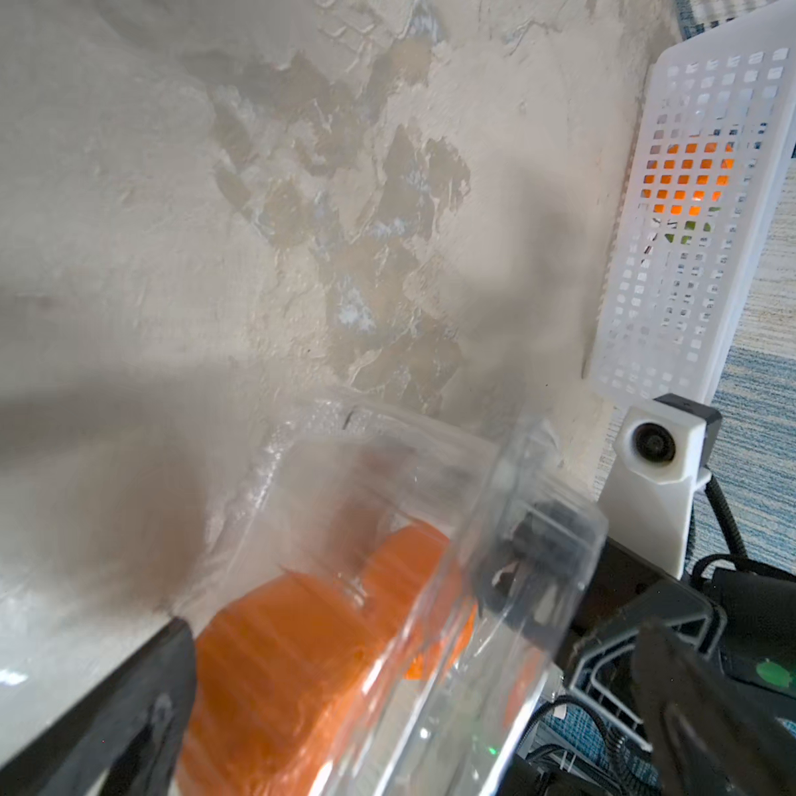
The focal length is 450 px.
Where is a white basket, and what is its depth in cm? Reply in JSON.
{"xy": [728, 87], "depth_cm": 32.2}
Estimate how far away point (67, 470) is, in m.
0.11
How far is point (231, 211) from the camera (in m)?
0.12
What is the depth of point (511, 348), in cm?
29.3
